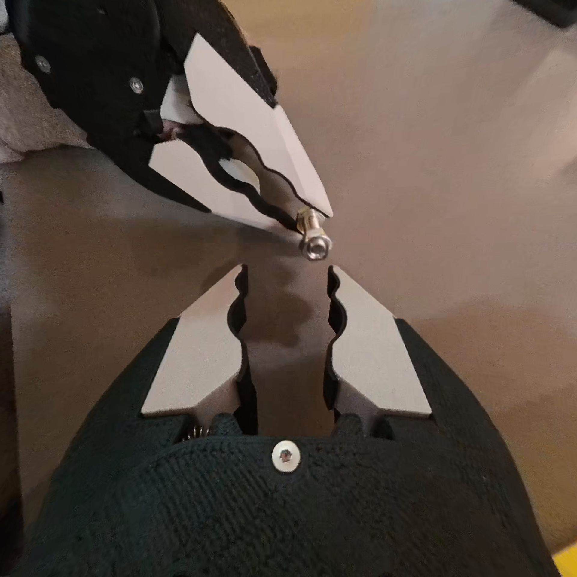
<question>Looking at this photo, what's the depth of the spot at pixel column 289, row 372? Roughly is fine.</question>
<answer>16 cm</answer>
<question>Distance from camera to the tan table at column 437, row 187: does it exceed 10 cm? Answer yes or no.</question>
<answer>Yes</answer>
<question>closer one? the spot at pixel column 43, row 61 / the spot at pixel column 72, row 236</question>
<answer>The spot at pixel column 43, row 61</answer>
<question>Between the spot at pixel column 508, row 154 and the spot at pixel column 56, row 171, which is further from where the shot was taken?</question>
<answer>The spot at pixel column 508, row 154</answer>
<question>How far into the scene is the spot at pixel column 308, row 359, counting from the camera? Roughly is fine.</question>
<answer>16 cm</answer>
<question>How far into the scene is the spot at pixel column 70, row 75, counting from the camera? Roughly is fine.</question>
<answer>11 cm</answer>
